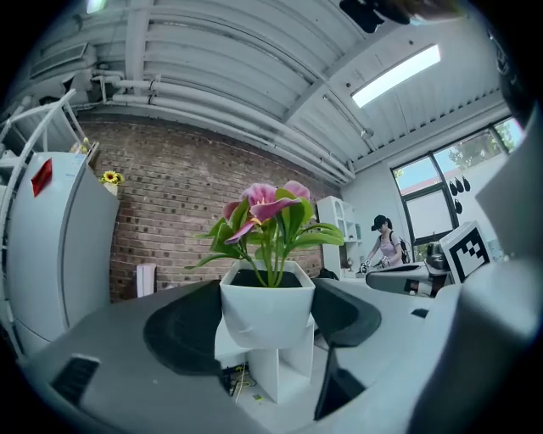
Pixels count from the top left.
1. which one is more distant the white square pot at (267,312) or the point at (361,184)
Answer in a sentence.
The more distant is the point at (361,184).
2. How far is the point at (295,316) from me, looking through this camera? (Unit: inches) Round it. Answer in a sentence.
It's about 3 in away.
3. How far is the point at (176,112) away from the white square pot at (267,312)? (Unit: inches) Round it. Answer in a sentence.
It's about 66 in.
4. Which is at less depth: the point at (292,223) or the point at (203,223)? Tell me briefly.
The point at (292,223).
